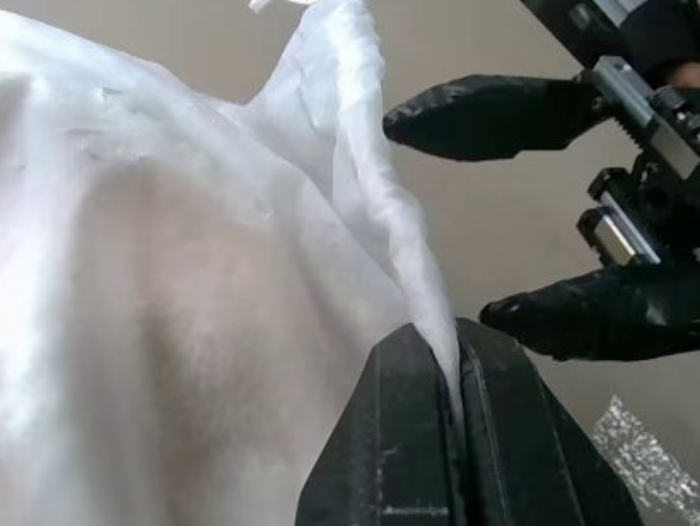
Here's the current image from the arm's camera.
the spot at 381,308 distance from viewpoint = 10.5 cm
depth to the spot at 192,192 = 11.0 cm
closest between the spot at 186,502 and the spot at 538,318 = The spot at 186,502
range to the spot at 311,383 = 10.1 cm
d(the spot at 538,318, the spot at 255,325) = 7.4 cm
